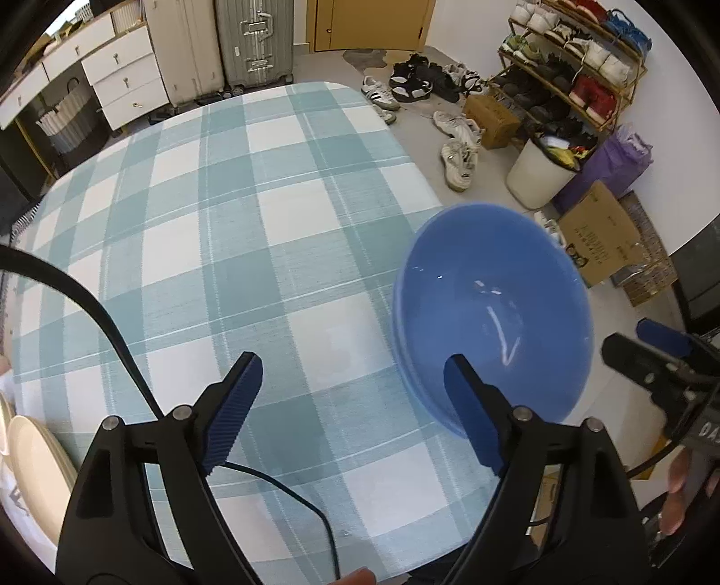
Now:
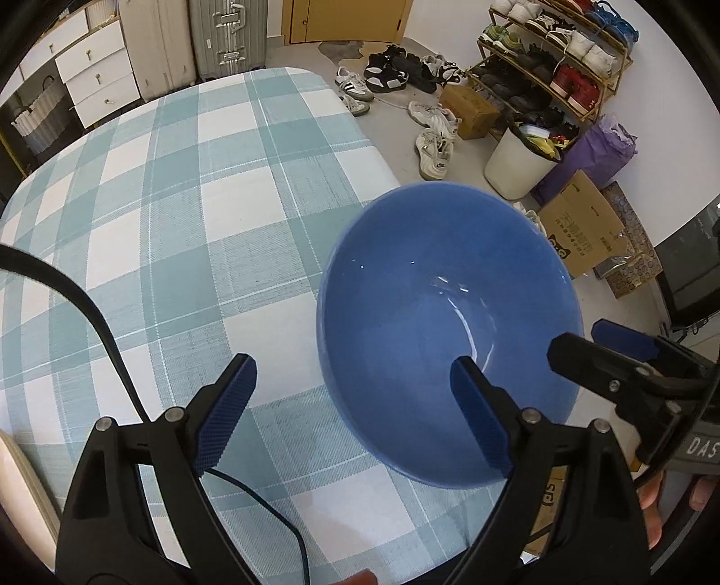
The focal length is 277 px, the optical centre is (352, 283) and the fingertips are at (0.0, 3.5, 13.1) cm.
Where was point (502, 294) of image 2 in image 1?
[527, 298]
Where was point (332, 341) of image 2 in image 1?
[390, 334]
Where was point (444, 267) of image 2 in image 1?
[478, 273]
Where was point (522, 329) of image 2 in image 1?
[545, 329]
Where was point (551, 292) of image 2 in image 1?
[568, 300]
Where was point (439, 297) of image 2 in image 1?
[475, 298]
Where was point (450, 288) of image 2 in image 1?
[484, 290]
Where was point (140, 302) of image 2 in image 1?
[203, 298]
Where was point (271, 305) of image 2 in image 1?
[330, 302]
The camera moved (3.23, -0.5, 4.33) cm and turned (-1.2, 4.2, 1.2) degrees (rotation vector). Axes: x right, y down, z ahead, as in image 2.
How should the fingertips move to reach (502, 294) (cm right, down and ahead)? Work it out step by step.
Match in image 1: (527, 298)
Lens distortion: too large to triangulate
Depth by eye ~ 24.0 cm
Right of the camera ~ 14.6 cm
Down from the camera ~ 1.1 cm
From the fingertips = (right, down, depth) - fingertips = (14.6, 1.1, 24.0) - (0.0, 3.5, 13.1) = (14.6, -2.4, 10.9) cm
Between the fingers? no
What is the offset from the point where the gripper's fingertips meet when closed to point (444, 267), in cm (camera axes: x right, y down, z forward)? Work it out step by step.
Match in image 1: (478, 273)
Lens distortion: too large to triangulate
Depth by eye ~ 25.0 cm
Right of the camera ~ 8.7 cm
Down from the camera ~ -1.5 cm
From the fingertips = (right, down, depth) - fingertips = (8.7, -1.5, 25.0) - (0.0, 3.5, 13.1) = (8.7, -5.0, 11.9) cm
Between the fingers? no
